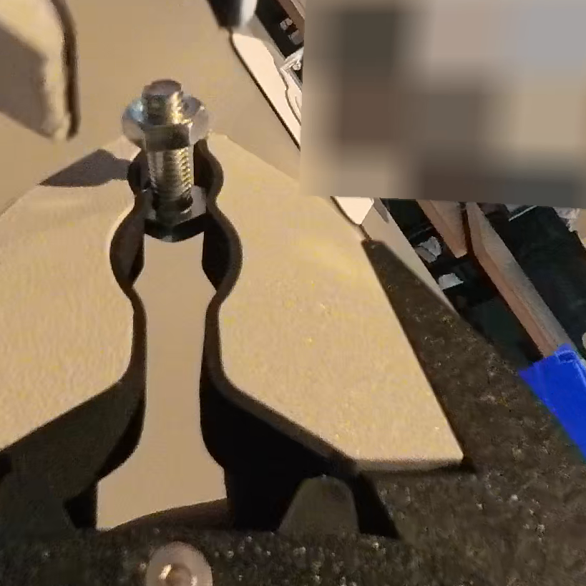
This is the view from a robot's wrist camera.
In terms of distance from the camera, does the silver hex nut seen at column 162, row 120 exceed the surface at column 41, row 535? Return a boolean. True
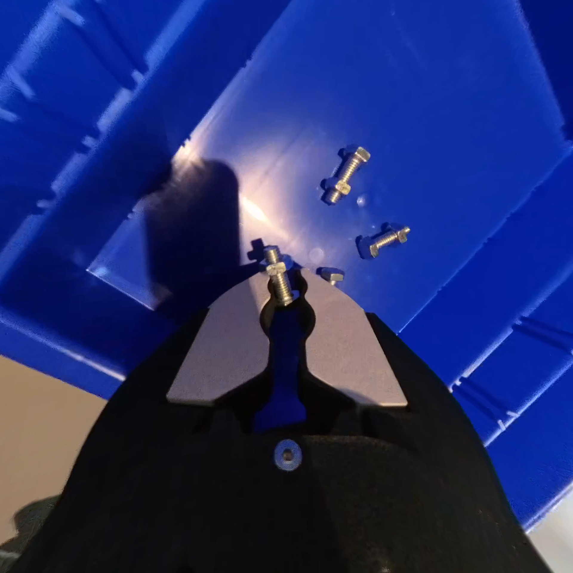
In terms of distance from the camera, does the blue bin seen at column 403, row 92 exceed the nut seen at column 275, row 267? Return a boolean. True
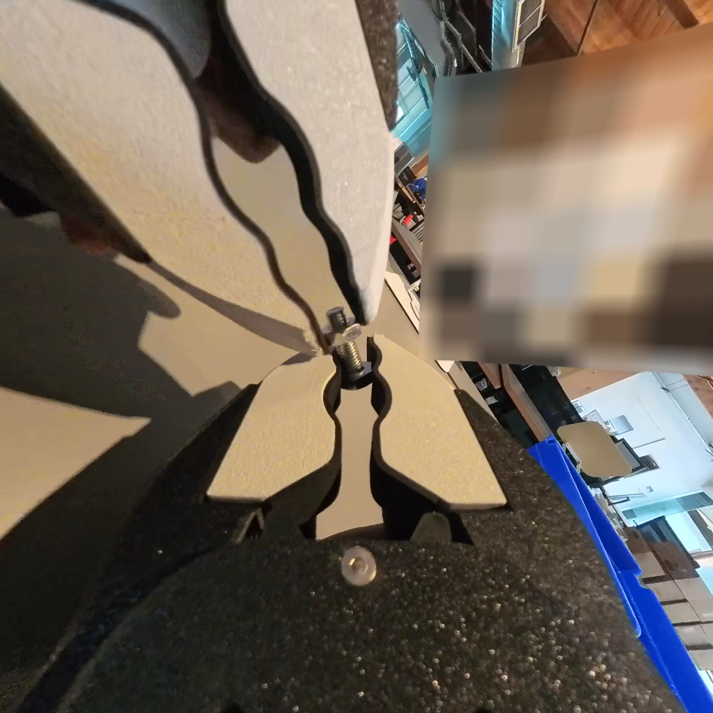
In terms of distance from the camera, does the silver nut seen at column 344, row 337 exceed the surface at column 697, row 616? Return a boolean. False
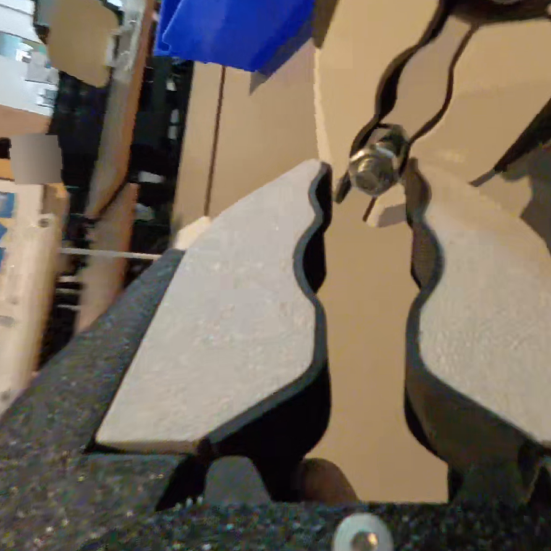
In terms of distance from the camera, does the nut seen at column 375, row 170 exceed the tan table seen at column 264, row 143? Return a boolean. False
